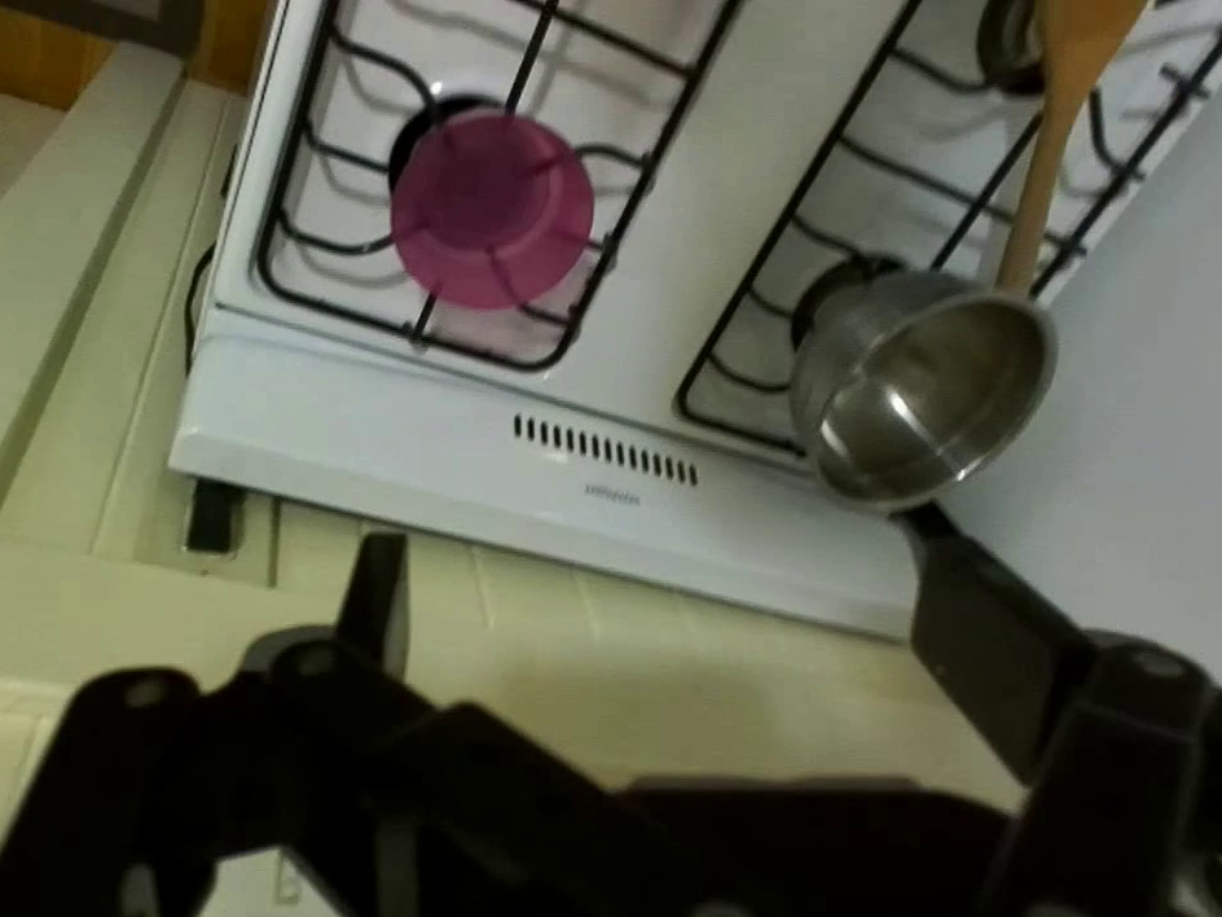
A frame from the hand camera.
Do you know how wide the pink bowl is?
A) 0.372 m
B) 0.117 m
C) 0.208 m
D) 0.065 m

B)

Compute the depth of the pink bowl in camera coordinates.
A) 1.570 m
B) 0.562 m
C) 2.625 m
D) 0.939 m

B)

